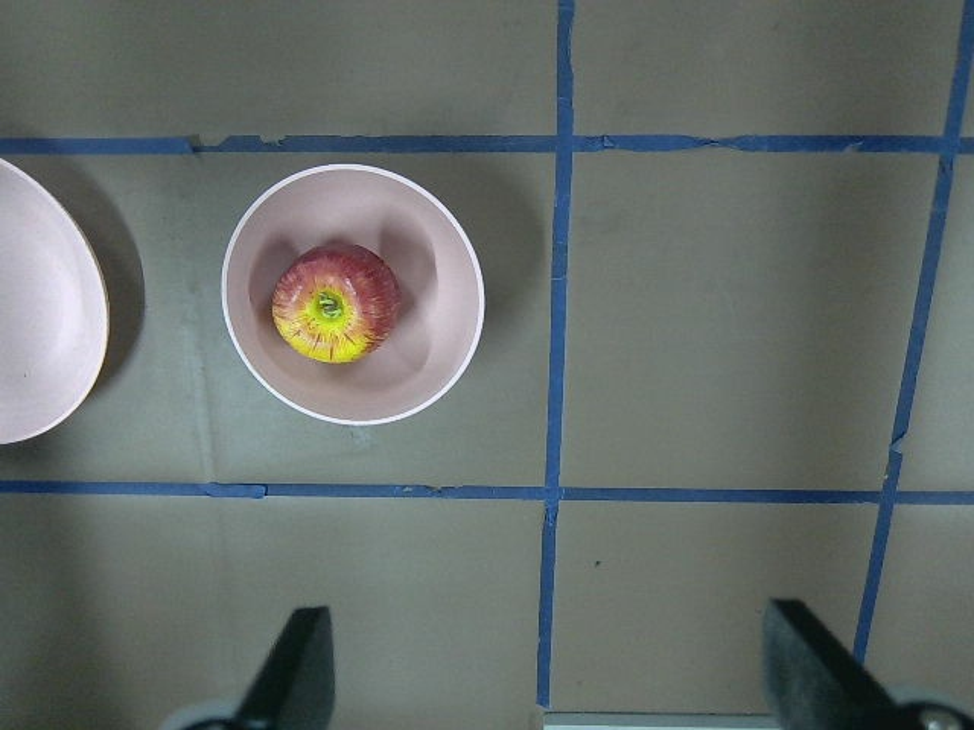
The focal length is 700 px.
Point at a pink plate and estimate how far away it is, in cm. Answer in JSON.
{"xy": [52, 288], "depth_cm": 46.5}
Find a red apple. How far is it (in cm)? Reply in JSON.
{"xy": [337, 300], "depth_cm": 39.9}
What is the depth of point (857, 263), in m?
0.452
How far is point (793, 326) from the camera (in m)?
0.464
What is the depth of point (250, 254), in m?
0.408
